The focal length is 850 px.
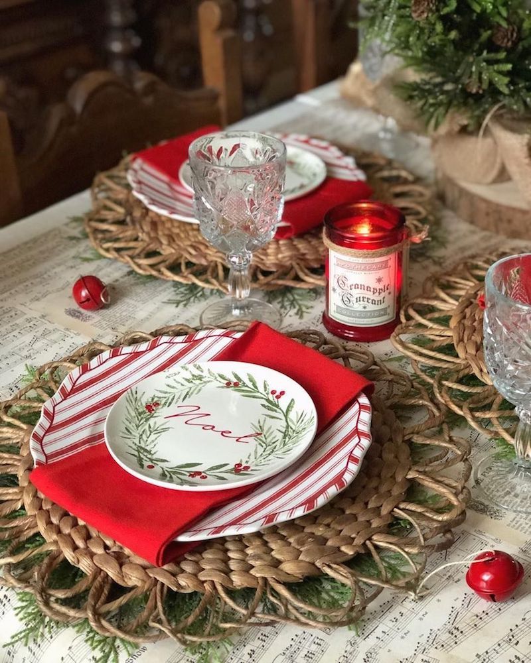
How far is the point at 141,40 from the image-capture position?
2.53 m

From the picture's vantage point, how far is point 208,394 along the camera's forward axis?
77 cm

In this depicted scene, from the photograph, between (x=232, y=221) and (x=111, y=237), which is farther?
(x=111, y=237)

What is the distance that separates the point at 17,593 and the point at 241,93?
3.94 feet

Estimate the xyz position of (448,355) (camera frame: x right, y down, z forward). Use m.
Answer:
(0.19, 0.02, 0.88)

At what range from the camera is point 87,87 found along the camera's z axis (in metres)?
1.35

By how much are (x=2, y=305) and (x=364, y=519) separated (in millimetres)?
564

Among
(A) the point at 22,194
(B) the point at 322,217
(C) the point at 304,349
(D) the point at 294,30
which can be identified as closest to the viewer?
(C) the point at 304,349

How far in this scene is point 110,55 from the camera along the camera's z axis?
2432mm

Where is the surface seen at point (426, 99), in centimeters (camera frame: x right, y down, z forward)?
(21, -30, 110)

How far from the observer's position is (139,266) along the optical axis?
1058 millimetres

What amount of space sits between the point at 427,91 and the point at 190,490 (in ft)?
2.24

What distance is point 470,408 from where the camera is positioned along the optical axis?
793mm

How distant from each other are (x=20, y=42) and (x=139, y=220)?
1.27 metres

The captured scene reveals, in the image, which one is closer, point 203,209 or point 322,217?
point 203,209

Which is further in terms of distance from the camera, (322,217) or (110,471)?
(322,217)

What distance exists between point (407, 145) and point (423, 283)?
1.66 ft

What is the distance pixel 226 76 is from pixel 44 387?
3.04ft

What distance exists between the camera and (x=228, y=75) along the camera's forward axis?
1578 millimetres

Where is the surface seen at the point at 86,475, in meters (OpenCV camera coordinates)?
(-0.14, 0.11, 0.67)

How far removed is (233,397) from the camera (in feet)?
2.50

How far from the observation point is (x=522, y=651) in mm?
575

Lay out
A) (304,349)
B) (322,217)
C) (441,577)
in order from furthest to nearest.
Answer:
(322,217) > (304,349) > (441,577)
